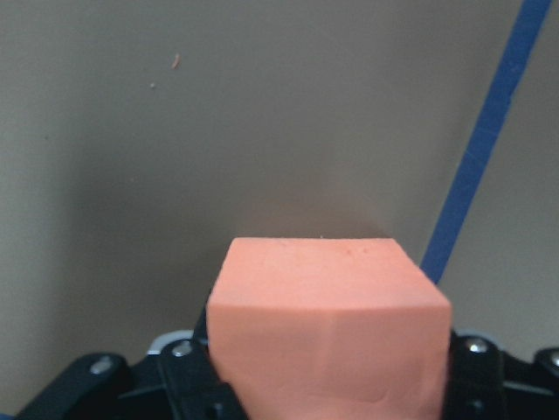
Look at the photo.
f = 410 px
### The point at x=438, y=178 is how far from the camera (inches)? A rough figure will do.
About 6 in from the camera.

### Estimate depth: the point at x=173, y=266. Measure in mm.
166 mm from the camera.

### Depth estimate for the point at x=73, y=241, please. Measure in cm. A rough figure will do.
Looks like 16 cm.

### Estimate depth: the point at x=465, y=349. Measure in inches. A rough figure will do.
Maybe 4 in.

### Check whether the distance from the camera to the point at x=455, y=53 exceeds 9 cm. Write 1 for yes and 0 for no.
1

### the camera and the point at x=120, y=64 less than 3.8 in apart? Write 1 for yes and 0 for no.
0

